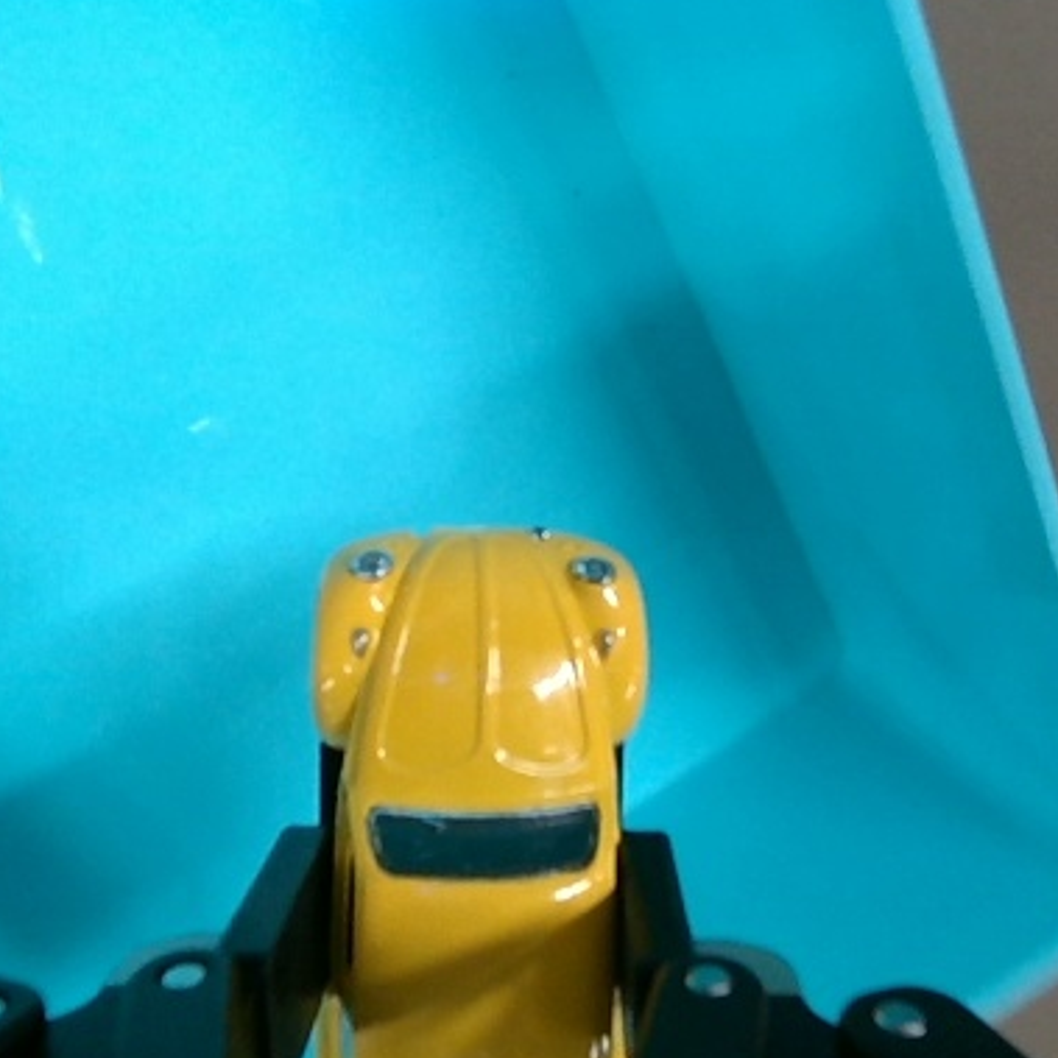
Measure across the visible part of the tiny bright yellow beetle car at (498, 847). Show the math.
Physical span ≈ 3.7 cm
Opposite edges: (336, 847), (615, 847)
Apparent span = 615 − 336 = 279 px
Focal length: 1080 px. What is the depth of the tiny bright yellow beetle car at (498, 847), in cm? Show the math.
Distance = focal length × physical span / apparent span = 1080 × 3.7 / 279 = 14.3 cm
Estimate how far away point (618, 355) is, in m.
0.26
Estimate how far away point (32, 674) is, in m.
0.24
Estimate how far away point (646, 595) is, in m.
0.28
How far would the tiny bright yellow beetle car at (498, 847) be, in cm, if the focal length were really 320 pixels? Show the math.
Distance = focal length × physical span / apparent span = 320 × 3.7 / 279 = 4.2 cm
